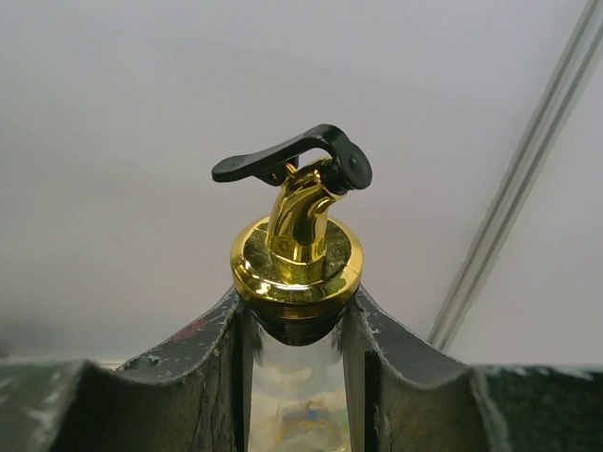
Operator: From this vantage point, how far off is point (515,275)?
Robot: Roughly 0.586 metres
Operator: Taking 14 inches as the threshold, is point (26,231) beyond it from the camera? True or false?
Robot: True
